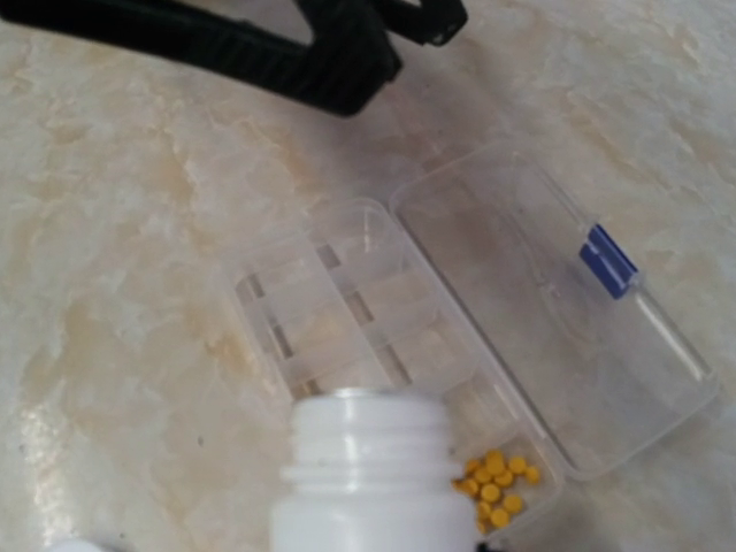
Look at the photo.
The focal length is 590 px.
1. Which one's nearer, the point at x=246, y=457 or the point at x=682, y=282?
the point at x=246, y=457
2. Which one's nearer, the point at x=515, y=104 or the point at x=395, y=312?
the point at x=395, y=312
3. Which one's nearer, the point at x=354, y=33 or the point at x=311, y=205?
the point at x=354, y=33
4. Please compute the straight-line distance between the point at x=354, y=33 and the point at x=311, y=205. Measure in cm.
around 14.6 cm
